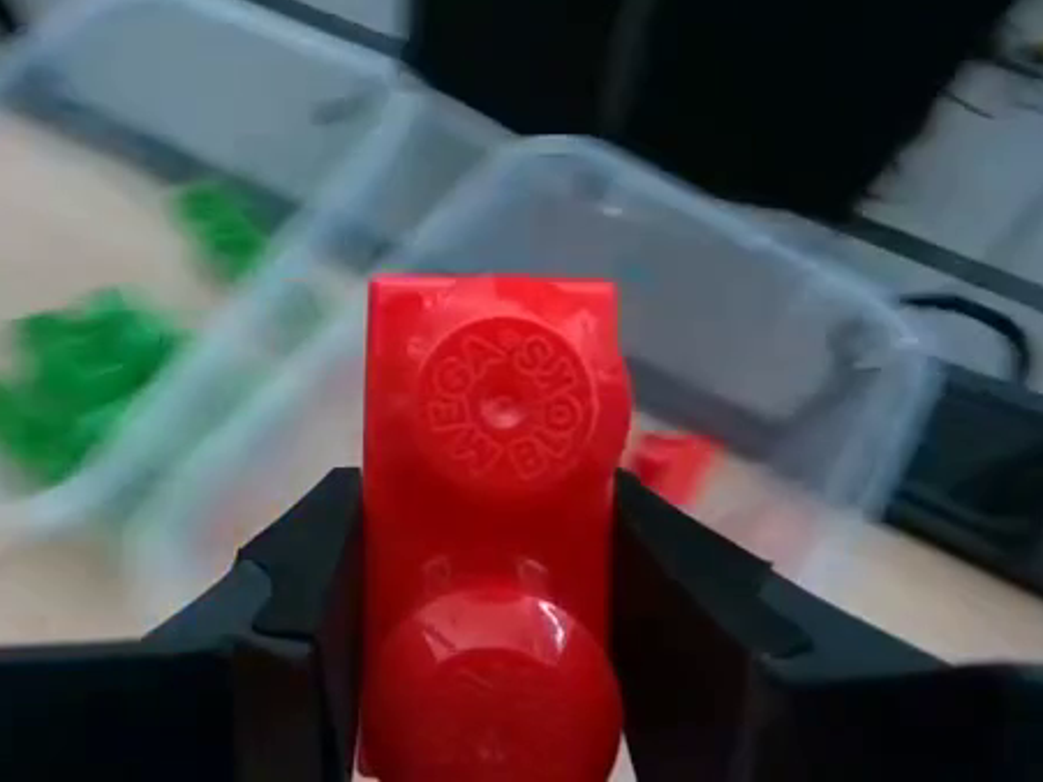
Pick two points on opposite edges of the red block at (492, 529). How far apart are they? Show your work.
Actual size ≈ 2.9 cm
Opposite edges: (364, 529), (611, 529)
Apparent size = 611 - 364 = 247 px
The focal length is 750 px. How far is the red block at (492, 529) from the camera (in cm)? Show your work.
Depth = focal length * actual size / apparent size = 750 * 2.9 / 247 = 8.8 cm
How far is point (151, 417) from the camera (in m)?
0.261
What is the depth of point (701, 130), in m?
1.516
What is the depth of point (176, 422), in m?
0.264
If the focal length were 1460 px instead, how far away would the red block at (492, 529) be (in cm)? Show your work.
Depth = focal length * actual size / apparent size = 1460 * 2.9 / 247 = 17.1 cm
